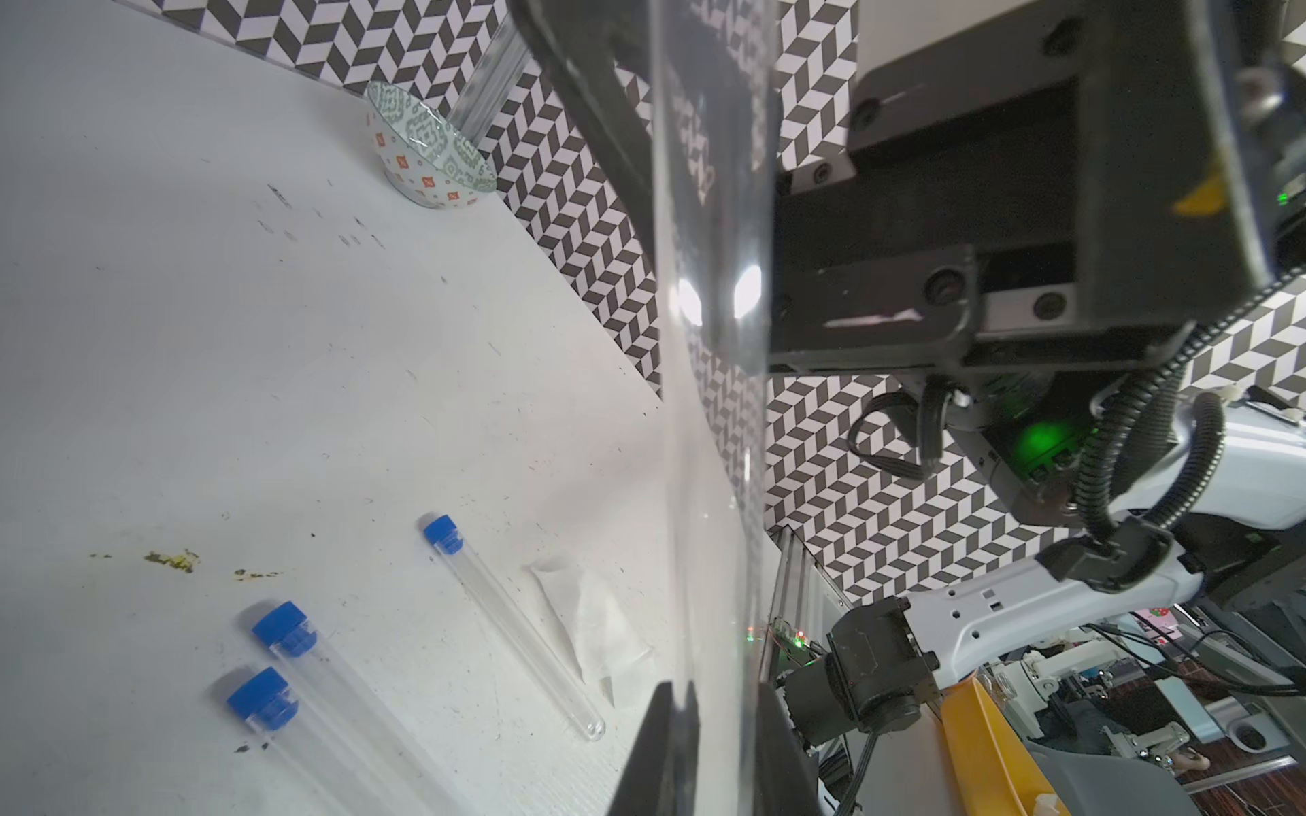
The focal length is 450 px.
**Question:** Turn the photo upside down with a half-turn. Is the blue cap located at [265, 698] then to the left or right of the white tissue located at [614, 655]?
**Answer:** right

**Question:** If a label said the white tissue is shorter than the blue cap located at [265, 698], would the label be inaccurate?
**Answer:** yes

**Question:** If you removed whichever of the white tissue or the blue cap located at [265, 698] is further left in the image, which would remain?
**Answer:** the white tissue

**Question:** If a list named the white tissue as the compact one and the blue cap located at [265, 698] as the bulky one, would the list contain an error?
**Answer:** yes

